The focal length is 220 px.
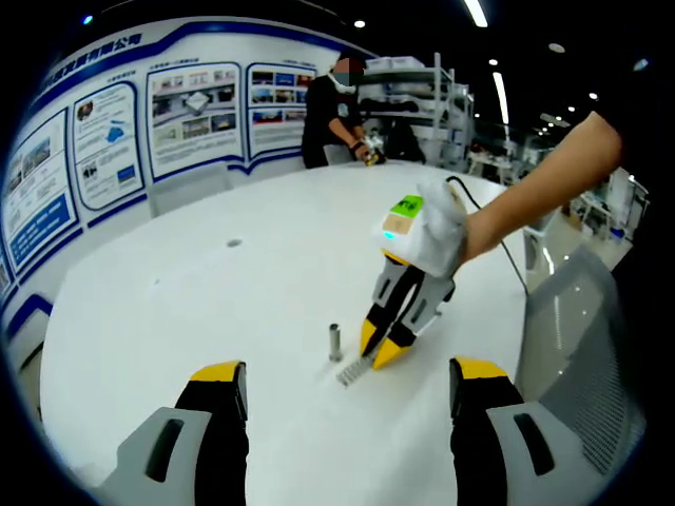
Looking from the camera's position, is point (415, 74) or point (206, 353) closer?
point (206, 353)

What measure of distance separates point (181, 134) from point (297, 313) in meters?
2.092

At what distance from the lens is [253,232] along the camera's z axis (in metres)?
0.543

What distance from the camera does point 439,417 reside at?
7.00 inches

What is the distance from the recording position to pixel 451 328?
285 mm

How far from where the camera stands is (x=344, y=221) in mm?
590

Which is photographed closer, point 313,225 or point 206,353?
point 206,353

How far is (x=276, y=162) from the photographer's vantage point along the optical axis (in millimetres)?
2304

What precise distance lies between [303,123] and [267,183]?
183.1 cm

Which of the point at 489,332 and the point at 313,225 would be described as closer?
the point at 489,332

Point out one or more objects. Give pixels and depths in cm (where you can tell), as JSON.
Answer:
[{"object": "small wire spring", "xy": [352, 370]}, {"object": "short metal pin", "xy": [334, 341], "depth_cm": 22.7}, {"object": "person", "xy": [338, 111], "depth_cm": 125.4}]

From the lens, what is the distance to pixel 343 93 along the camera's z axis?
1206mm

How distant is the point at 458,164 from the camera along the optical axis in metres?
2.880

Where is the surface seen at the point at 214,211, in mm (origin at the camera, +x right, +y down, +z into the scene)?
(-469, -171, 703)

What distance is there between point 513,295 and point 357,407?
13.64 inches

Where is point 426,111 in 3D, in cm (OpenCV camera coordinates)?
(94.9, -169.0, 203.1)

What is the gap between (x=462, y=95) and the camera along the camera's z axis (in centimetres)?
224.6

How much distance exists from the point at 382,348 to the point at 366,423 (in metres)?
0.085
